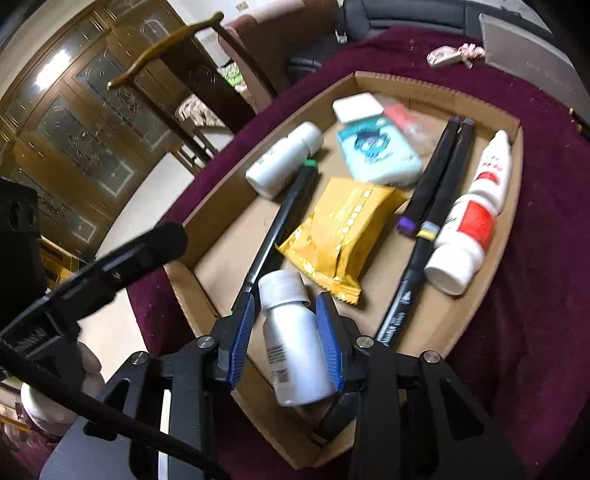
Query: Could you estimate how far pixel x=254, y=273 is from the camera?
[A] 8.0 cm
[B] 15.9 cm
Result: B
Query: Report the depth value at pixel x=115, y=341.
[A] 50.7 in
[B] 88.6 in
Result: A
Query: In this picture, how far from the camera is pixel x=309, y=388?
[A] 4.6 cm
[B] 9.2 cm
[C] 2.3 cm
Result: B
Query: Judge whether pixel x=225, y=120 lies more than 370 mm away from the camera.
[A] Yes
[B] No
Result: A
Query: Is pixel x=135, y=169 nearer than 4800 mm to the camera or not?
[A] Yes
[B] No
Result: A
